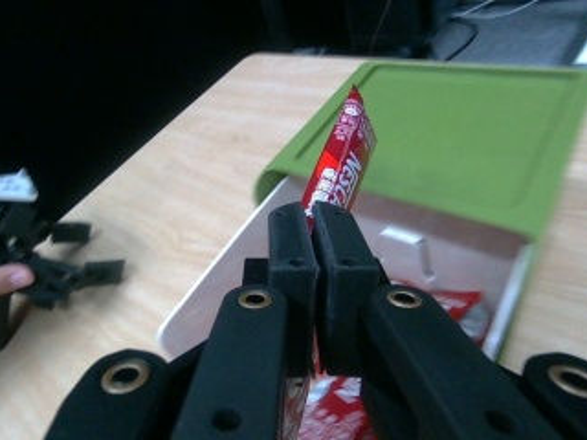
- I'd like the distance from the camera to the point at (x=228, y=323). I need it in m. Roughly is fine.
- About 0.06 meters.
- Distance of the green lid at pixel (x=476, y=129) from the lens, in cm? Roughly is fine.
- About 22 centimeters.
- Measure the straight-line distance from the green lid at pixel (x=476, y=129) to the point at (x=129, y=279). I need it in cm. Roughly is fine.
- About 33 centimeters.
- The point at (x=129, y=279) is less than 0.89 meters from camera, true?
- Yes.
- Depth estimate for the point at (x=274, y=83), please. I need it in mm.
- About 570 millimeters.
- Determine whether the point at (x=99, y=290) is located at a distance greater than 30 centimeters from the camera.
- Yes.
